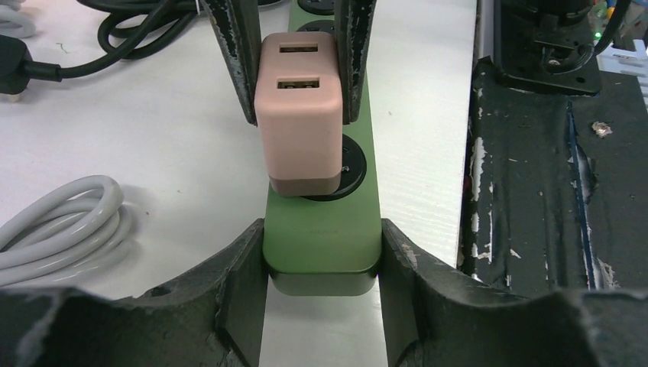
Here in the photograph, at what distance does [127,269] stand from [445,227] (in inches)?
6.74

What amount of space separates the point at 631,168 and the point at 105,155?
32.5 centimetres

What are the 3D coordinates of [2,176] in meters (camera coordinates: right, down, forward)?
(-0.196, -0.005, 0.197)

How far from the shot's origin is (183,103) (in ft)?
0.74

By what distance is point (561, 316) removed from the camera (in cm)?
3.5

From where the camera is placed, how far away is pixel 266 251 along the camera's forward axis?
11.8 centimetres

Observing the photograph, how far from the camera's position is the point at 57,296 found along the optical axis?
34 mm

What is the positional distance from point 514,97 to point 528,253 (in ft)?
0.38

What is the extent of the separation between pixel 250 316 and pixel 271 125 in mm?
57

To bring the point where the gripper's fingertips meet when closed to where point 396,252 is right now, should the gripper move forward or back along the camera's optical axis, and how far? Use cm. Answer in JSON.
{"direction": "back", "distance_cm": 4.7}

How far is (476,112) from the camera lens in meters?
0.23

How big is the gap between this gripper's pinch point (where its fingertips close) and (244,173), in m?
0.07

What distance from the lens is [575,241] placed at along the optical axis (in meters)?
0.18

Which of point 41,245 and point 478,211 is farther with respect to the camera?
point 478,211

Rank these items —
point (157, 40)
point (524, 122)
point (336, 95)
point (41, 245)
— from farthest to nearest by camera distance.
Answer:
point (157, 40) > point (524, 122) > point (41, 245) > point (336, 95)

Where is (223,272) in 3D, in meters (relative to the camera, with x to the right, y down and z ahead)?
(-0.028, 0.023, 0.086)

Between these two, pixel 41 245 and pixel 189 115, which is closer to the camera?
pixel 41 245

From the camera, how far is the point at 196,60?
0.25m

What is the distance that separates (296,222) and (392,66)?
0.561 feet

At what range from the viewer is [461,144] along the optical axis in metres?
0.21

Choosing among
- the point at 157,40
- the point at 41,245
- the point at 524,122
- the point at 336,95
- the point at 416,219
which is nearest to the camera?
the point at 336,95

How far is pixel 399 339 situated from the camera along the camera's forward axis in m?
0.10

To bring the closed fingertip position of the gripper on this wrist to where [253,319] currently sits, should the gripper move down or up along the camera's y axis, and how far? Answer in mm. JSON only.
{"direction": "down", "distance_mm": 23}

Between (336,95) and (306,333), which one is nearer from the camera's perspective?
(336,95)

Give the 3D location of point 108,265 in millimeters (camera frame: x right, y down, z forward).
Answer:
(-102, 38, 152)

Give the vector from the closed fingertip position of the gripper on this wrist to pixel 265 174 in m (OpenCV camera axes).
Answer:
(-0.036, -0.025, 0.050)

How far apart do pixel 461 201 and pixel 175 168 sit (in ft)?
0.56
